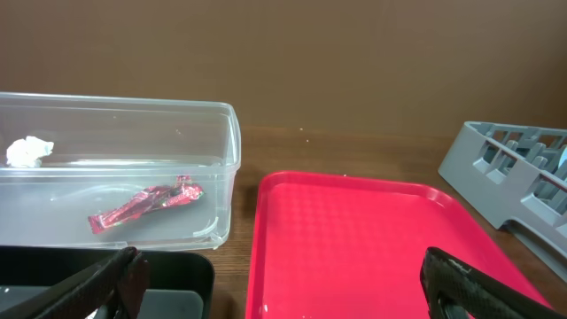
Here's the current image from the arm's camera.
In this image, the scrap at (x=28, y=151) is behind pixel (x=24, y=191) by roughly 6.3 cm.
The distance from the camera to pixel (x=301, y=21) minus the distance to pixel (x=285, y=171) comes out to 9.3 cm.
Comparing the wrapper at (x=145, y=206) with pixel (x=92, y=17), the nearer to the camera is the wrapper at (x=145, y=206).
Between pixel (x=177, y=292) and pixel (x=119, y=234), the one more in the foreground is pixel (x=177, y=292).
